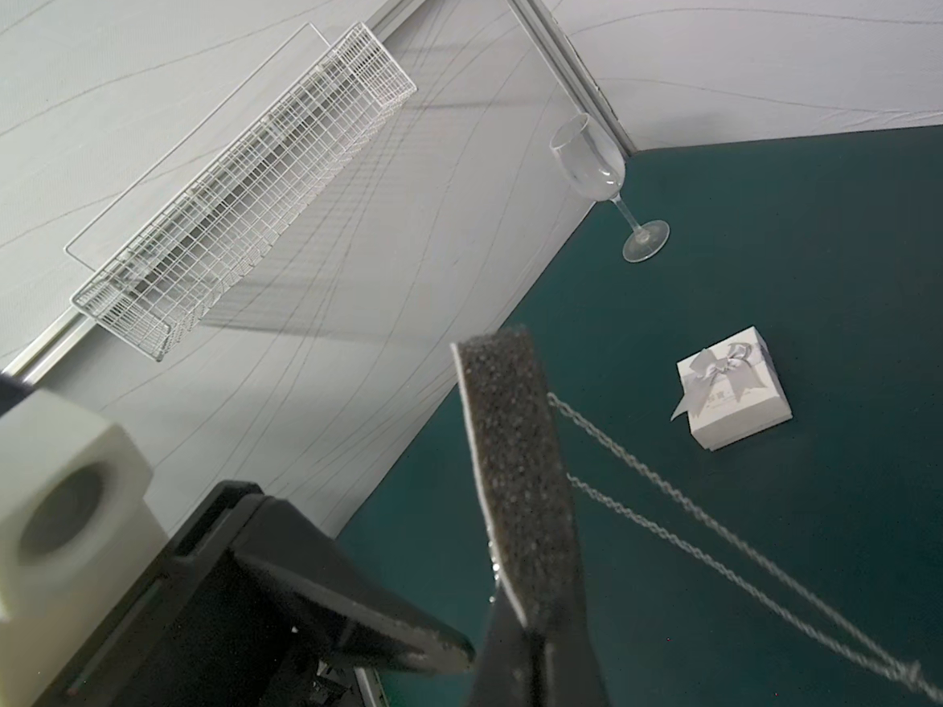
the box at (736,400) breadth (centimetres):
8.4
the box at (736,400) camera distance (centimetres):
43.7
